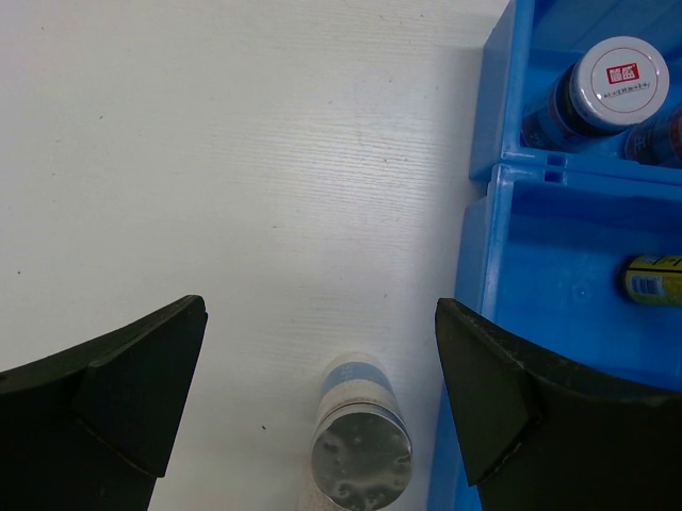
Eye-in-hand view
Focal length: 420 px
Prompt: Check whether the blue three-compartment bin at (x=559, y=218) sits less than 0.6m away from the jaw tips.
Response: Yep

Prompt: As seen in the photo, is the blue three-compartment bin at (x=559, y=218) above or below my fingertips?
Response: Above

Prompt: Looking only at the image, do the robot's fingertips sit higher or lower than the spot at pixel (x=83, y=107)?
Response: Lower

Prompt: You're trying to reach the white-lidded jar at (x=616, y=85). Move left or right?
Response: right

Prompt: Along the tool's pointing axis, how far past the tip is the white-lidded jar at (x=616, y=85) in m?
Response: 0.184

